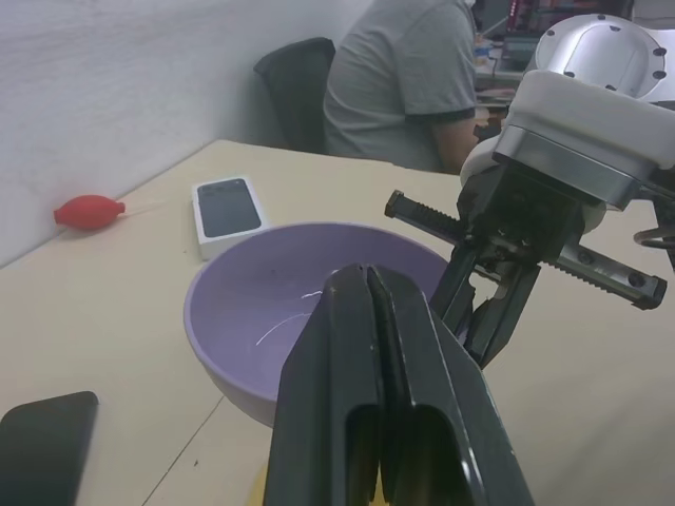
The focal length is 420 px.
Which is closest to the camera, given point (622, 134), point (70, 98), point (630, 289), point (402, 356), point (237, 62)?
point (402, 356)

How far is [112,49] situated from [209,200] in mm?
242

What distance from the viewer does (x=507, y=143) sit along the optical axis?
14.4cm

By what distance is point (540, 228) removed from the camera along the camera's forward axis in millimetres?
164

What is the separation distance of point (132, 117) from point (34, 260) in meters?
0.24

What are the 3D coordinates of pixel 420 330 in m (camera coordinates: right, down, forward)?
(0.013, 0.012, 0.067)

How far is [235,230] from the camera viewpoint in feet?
1.71

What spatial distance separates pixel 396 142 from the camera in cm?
89.1

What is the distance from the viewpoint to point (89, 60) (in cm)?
53.5

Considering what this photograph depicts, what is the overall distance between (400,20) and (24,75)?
64.0 centimetres

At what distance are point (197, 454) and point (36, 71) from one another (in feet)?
1.58

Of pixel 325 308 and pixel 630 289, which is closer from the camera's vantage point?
pixel 325 308

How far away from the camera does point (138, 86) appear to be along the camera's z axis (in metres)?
0.61

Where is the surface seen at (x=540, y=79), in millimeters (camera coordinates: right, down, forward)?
(65, -56, 132)

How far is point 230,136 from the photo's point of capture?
0.83 m

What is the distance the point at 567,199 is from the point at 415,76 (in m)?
0.75

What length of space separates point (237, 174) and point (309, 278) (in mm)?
524

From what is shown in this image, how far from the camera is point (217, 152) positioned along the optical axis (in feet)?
2.60

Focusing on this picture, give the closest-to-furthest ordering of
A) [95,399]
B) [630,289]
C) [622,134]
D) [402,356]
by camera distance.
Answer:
[402,356]
[622,134]
[630,289]
[95,399]

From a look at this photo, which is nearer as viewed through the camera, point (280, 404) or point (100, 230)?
point (280, 404)

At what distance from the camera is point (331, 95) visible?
2.977 feet

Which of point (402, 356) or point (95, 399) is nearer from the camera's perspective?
point (402, 356)

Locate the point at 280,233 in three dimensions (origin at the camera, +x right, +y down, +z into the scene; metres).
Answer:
(-0.034, -0.012, 0.246)
